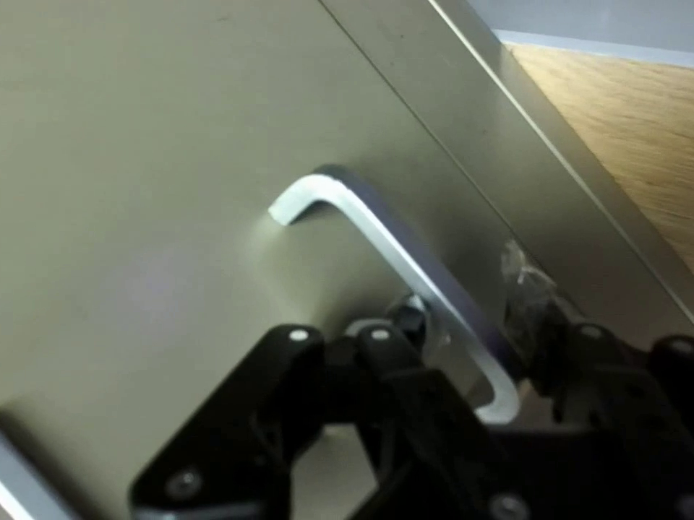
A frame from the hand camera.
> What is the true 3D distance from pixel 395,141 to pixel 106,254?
13.4 cm
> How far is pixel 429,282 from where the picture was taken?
16.0 cm
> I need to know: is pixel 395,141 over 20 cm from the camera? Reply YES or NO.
YES
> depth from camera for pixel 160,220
16.0 cm
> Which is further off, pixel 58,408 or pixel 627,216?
pixel 627,216
